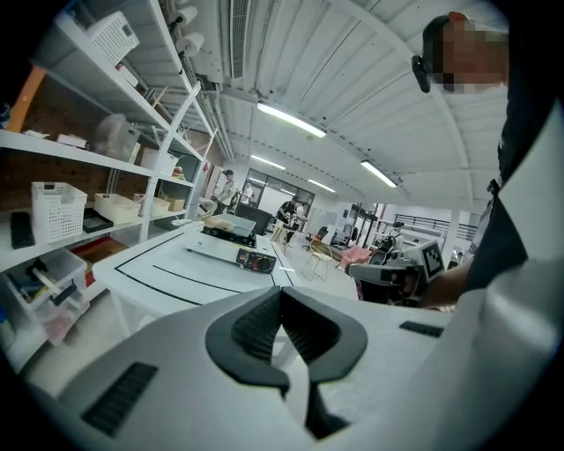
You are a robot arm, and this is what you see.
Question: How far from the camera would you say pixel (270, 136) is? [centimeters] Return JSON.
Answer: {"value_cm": 302}

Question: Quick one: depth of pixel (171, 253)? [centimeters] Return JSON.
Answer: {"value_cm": 35}

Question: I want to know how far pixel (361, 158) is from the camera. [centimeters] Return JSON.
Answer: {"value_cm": 235}

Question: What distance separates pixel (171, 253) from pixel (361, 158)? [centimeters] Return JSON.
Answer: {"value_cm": 321}

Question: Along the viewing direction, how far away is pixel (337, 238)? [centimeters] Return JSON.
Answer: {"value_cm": 421}

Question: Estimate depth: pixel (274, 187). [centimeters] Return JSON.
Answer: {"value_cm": 432}

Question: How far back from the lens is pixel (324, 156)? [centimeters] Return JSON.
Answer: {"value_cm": 313}

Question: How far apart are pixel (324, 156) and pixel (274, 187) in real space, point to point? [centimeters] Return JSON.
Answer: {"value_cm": 187}

